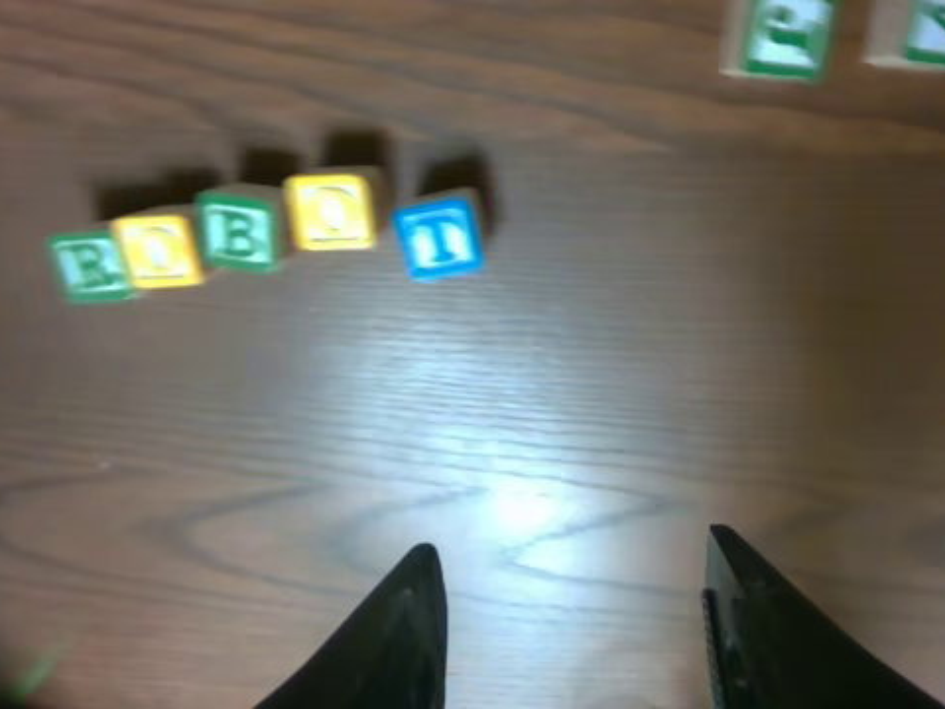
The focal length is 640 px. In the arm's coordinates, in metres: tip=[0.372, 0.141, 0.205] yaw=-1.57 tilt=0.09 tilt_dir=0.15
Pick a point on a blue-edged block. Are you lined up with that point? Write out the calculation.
Blue-edged block: at (436, 223)
Going straight down, the gripper lands at: (563, 273)
Error right in the image ≈ -0.051 m
Error up in the image ≈ 0.028 m
Image right, in the arm's axes = (cos(yaw), sin(yaw)) = (cos(-1.57), sin(-1.57)) = (0.001, -1.000)
Image up, in the arm's axes = (-sin(yaw), cos(yaw)) = (1.000, 0.001)
Move = error right * image right + error up * image up = -0.051 * (0.001, -1.000) + 0.028 * (1.000, 0.001) = (0.028, 0.051) m
New position = tip + move = (0.372, 0.141) + (0.028, 0.051) = (0.400, 0.192) m
Length of the move = sqrt(0.028^2 + 0.051^2) = 0.058 m
Lined up (within 0.02 m)? 0.058 >= 0.02, so no
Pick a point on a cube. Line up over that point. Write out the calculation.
Cube: at (85, 253)
Going straight down, the gripper lands at: (563, 273)
Error right in the image ≈ -0.201 m
Error up in the image ≈ 0.015 m
Image right, in the arm's axes = (cos(yaw), sin(yaw)) = (cos(-1.57), sin(-1.57)) = (0.001, -1.000)
Image up, in the arm's axes = (-sin(yaw), cos(yaw)) = (1.000, 0.001)
Move = error right * image right + error up * image up = -0.201 * (0.001, -1.000) + 0.015 * (1.000, 0.001) = (0.015, 0.201) m
New position = tip + move = (0.372, 0.141) + (0.015, 0.201) = (0.387, 0.342) m
Length of the move = sqrt(0.015^2 + 0.201^2) = 0.202 m
Lined up to begin with (within 0.02 m)? 0.202 >= 0.02, so no
